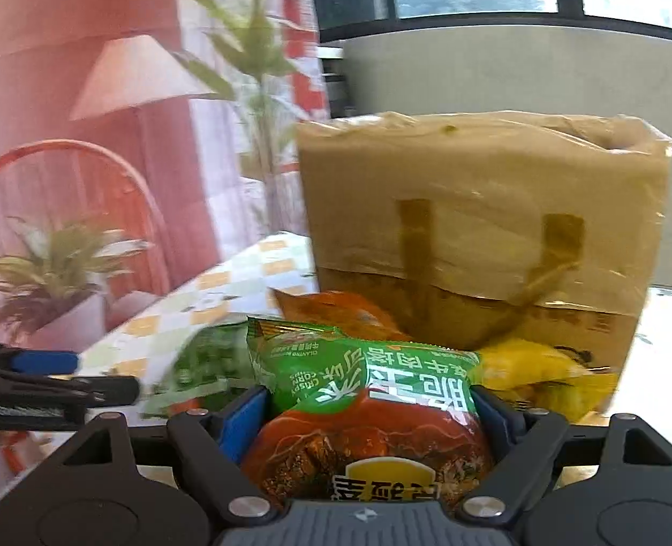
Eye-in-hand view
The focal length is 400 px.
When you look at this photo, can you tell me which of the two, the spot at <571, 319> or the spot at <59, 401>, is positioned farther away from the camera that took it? spot at <571, 319>
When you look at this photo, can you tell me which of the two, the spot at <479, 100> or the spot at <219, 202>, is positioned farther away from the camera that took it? spot at <479, 100>
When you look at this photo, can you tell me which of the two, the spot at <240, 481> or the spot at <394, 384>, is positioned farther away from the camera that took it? spot at <394, 384>
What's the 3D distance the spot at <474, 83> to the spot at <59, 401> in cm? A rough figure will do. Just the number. 151
